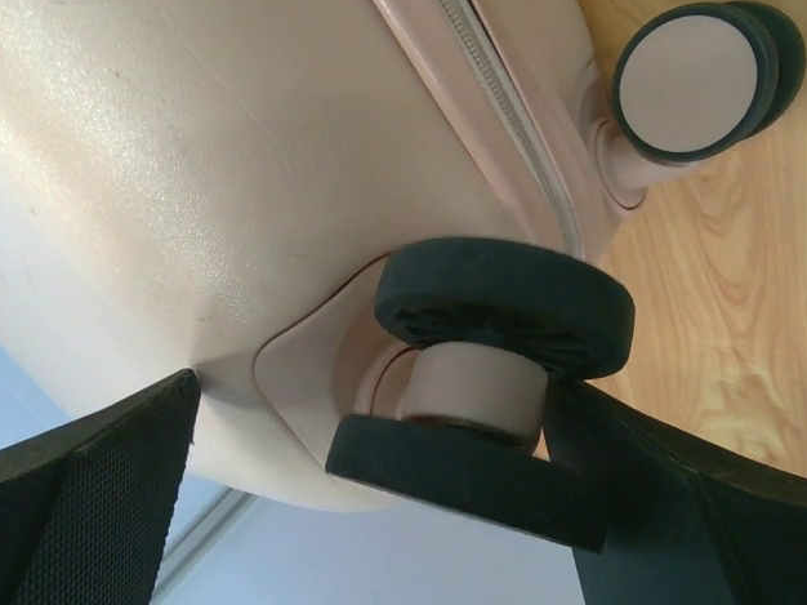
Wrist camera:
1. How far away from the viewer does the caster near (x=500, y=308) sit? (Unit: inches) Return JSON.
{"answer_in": 3.5}
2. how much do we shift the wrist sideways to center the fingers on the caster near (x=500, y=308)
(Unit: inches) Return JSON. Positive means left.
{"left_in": -0.8}
